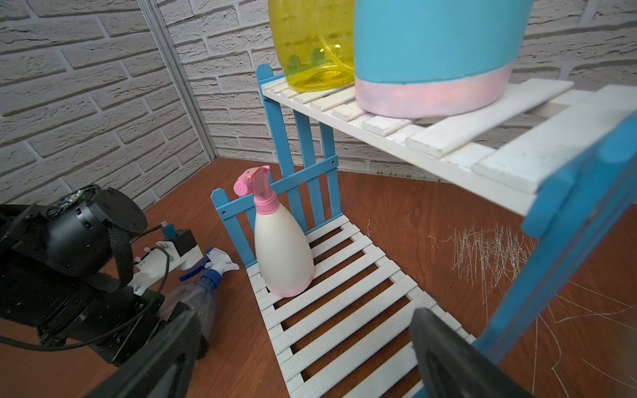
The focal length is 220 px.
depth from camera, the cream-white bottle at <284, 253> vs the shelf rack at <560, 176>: farther
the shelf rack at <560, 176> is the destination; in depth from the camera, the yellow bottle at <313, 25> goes closer
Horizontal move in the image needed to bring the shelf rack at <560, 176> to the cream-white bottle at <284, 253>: left.
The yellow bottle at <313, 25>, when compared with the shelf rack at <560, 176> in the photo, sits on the left.
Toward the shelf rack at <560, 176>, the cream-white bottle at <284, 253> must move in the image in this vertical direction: up.
